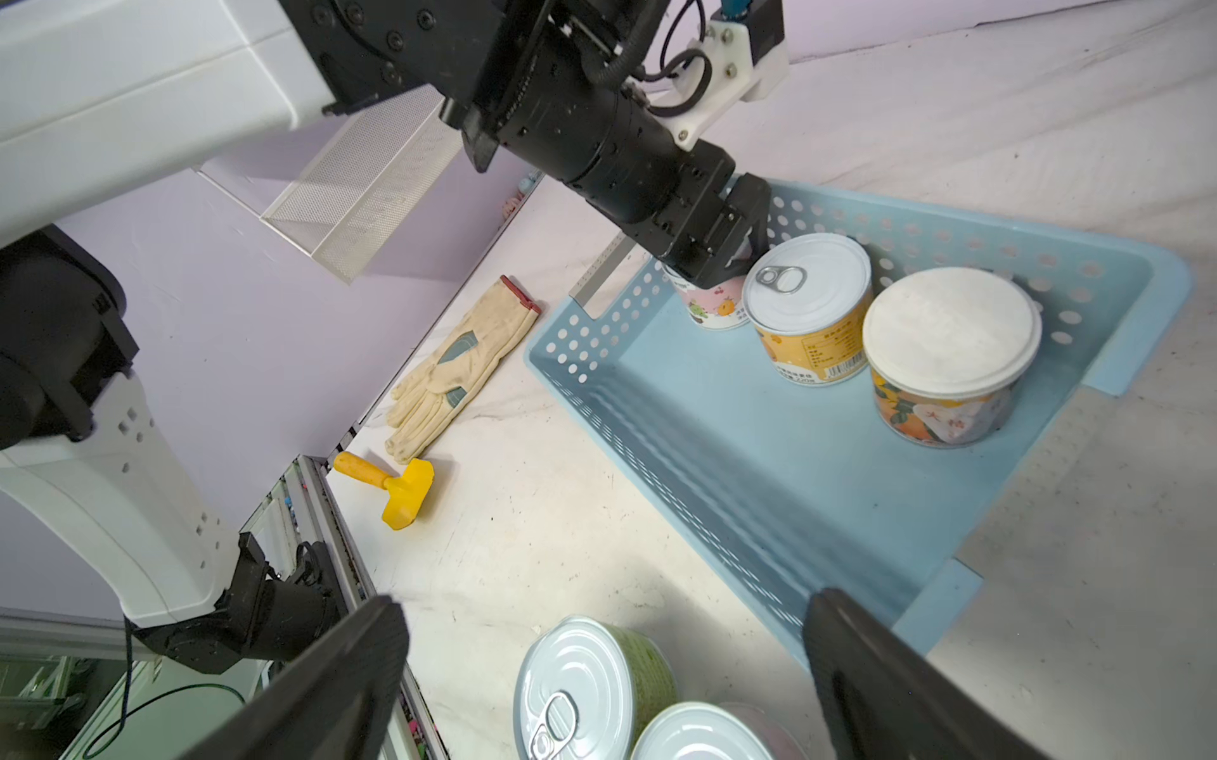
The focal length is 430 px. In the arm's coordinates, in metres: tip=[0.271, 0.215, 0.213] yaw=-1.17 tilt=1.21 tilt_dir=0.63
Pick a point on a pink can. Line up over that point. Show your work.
Pink can: at (716, 307)
Where the gripper would land: (789, 693)
Gap right in the image ~ 0.012 m (measured parallel to the ground, though from here the point appears left of the landing spot)
Gap up in the image ~ 0.232 m
Image right, in the arm's axes = (cos(yaw), sin(yaw)) = (cos(-1.17), sin(-1.17)) = (0.390, -0.921)
Image up, in the arm's axes = (-sin(yaw), cos(yaw)) = (0.921, 0.390)
Move = gap right * image right + gap up * image up = 0.012 * (0.390, -0.921) + 0.232 * (0.921, 0.390) = (0.218, 0.079) m
Goal = tip + move = (0.271, 0.215) + (0.218, 0.079) = (0.489, 0.294) m
Distance to move = sqrt(0.218**2 + 0.079**2) = 0.232 m
Lined up to begin with (within 0.02 m)? 0.232 >= 0.02, so no
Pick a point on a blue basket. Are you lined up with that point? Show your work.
Blue basket: at (809, 502)
Where the gripper would land: (789, 693)
Gap right in the image ~ 0.036 m
Gap up in the image ~ 0.089 m
Image right, in the arm's axes = (cos(yaw), sin(yaw)) = (cos(-1.17), sin(-1.17)) = (0.390, -0.921)
Image up, in the arm's axes = (-sin(yaw), cos(yaw)) = (0.921, 0.390)
Move = gap right * image right + gap up * image up = 0.036 * (0.390, -0.921) + 0.089 * (0.921, 0.390) = (0.096, 0.002) m
Goal = tip + move = (0.271, 0.215) + (0.096, 0.002) = (0.367, 0.217) m
Distance to move = sqrt(0.096**2 + 0.002**2) = 0.096 m
Lined up (within 0.02 m)? 0.096 >= 0.02, so no
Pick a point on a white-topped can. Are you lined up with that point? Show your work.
White-topped can: at (809, 280)
Where the gripper would land: (789, 693)
Gap right in the image ~ 0.077 m
Gap up in the image ~ 0.193 m
Image right, in the arm's axes = (cos(yaw), sin(yaw)) = (cos(-1.17), sin(-1.17)) = (0.390, -0.921)
Image up, in the arm's axes = (-sin(yaw), cos(yaw)) = (0.921, 0.390)
Move = gap right * image right + gap up * image up = 0.077 * (0.390, -0.921) + 0.193 * (0.921, 0.390) = (0.208, 0.004) m
Goal = tip + move = (0.271, 0.215) + (0.208, 0.004) = (0.479, 0.219) m
Distance to move = sqrt(0.208**2 + 0.004**2) = 0.208 m
Lined up (within 0.02 m)? 0.208 >= 0.02, so no
